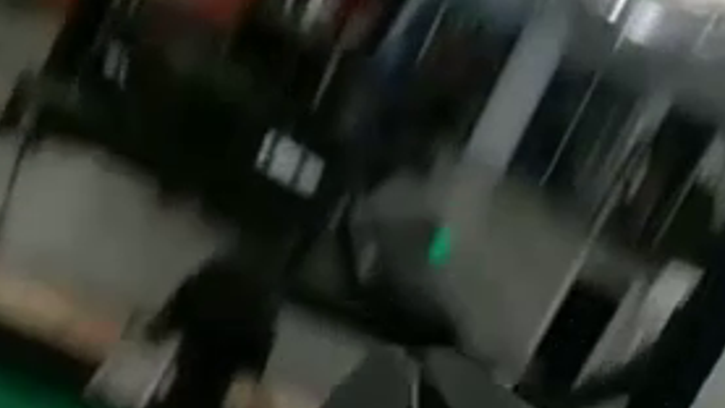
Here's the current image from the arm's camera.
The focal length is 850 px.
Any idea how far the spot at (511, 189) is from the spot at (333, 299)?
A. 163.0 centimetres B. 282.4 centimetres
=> B
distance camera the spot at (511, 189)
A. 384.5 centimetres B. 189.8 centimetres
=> A
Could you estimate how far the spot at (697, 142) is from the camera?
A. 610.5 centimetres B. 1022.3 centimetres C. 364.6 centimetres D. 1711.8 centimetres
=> C
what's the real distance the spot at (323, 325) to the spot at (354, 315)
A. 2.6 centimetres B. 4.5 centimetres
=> B
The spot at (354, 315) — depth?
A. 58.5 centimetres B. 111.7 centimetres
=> B
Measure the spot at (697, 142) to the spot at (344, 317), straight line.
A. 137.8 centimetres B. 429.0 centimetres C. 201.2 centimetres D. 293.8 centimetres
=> D
